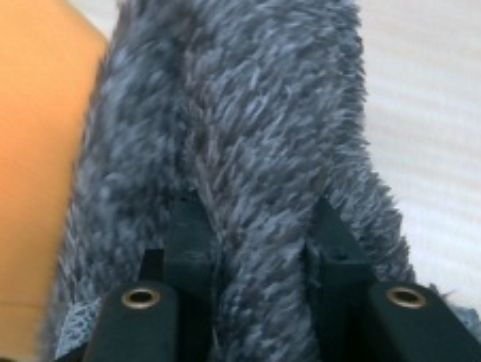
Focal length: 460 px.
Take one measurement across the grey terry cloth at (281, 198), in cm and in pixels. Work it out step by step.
True size ≈ 7.1 cm
Opposite edges: (79, 159), (399, 221)
Size in the image = √((399 − 79)² + (221 − 159)²) = 326 px
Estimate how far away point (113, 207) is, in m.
0.09
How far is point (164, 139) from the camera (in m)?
0.10
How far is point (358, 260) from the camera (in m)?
0.07
